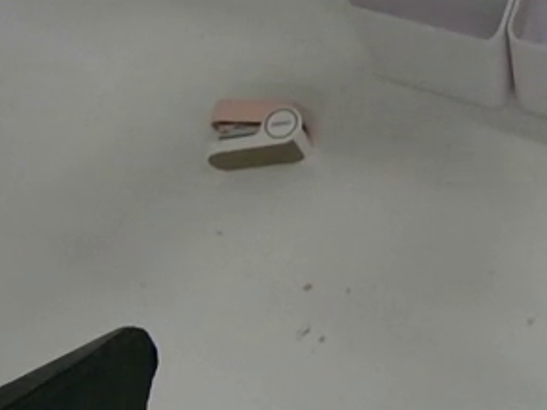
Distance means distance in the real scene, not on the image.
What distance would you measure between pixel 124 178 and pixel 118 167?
0.033 feet

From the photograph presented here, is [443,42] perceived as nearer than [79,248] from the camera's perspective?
Yes

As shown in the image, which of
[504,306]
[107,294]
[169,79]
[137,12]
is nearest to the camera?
[504,306]

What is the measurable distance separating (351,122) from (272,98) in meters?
0.059

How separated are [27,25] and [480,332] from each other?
0.417 m

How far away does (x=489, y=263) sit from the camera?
1.324ft

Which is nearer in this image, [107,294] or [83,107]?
[107,294]

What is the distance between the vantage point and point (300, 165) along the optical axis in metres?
0.470

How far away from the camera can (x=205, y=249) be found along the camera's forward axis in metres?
0.468

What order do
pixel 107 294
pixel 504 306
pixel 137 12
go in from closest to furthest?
pixel 504 306 < pixel 107 294 < pixel 137 12

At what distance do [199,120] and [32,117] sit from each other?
0.131 metres

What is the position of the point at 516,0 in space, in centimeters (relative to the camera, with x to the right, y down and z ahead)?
(12.5, -10.6, 37.4)

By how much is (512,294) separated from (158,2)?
33.8cm

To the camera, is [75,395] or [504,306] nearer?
[75,395]

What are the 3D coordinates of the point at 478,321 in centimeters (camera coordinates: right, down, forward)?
(11.2, 6.3, 39.2)

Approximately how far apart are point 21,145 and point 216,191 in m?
0.160

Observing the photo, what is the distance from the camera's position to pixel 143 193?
0.501m

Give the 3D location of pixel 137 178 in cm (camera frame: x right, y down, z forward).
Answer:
(-8.7, -1.7, 50.8)

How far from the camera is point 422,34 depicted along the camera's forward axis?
40.6cm

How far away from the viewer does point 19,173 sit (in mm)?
544

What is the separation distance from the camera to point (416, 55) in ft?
1.402

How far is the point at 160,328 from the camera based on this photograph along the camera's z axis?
0.457 meters

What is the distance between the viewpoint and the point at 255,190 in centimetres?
47.4
